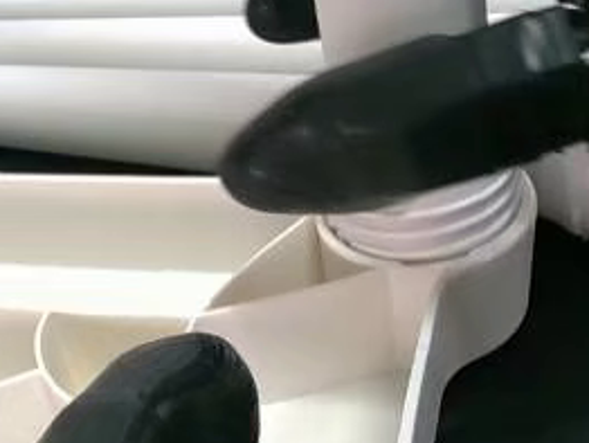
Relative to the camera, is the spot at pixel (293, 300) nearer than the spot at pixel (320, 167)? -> No.
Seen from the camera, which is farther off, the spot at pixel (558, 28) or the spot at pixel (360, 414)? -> The spot at pixel (360, 414).
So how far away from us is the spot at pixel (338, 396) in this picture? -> Approx. 8.7 inches.
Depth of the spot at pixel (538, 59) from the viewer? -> Approx. 6.5 inches.
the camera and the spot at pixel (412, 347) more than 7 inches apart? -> Yes.
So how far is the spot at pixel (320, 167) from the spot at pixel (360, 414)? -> Approx. 2.5 inches.
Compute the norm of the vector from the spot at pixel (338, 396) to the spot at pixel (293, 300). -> Approx. 1.1 inches.
